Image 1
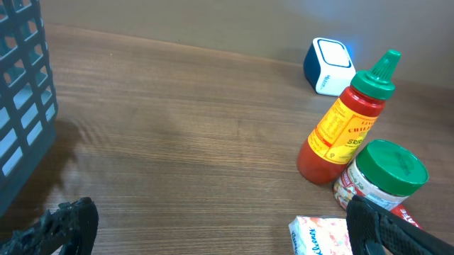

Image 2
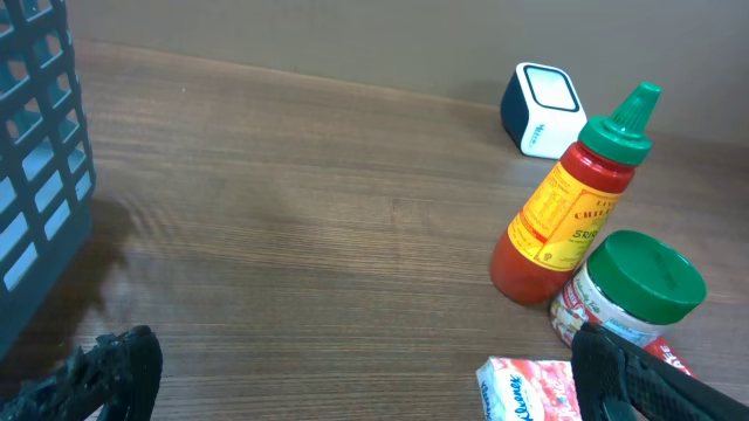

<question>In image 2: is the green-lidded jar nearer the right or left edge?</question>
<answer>Right.</answer>
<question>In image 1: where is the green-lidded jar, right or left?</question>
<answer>Right.</answer>
